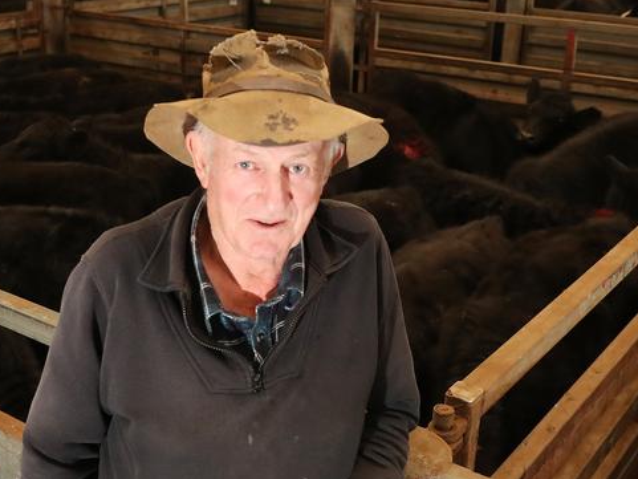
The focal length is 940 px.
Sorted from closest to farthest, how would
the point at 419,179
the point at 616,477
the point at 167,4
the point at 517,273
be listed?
the point at 616,477 → the point at 517,273 → the point at 419,179 → the point at 167,4

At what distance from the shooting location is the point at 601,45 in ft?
36.8

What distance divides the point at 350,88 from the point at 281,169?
732 centimetres

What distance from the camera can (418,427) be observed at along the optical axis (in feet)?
7.20

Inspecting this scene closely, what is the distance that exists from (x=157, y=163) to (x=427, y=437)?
543cm

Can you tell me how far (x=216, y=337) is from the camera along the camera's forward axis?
1976 mm

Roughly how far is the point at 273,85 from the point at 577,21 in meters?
7.08

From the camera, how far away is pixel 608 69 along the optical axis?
1114 centimetres

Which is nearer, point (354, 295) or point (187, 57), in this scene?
point (354, 295)

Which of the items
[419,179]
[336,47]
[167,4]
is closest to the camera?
[419,179]

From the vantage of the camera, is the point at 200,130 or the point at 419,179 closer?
the point at 200,130

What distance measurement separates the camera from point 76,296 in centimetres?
191

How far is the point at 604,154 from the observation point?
7785 millimetres

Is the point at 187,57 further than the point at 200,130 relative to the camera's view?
Yes

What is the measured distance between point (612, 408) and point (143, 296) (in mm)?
2322

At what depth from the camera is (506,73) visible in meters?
8.76

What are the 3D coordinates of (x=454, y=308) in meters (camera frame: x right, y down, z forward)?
(0.70, 0.36, 4.90)

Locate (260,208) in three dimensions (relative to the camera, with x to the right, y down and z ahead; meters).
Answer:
(-0.12, -0.06, 1.88)

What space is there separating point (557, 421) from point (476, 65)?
251 inches

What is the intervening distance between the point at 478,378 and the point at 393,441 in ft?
1.07

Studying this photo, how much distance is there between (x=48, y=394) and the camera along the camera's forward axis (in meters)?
1.93

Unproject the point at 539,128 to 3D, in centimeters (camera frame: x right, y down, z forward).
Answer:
(190, -96, 819)

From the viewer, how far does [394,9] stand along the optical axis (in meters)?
9.44
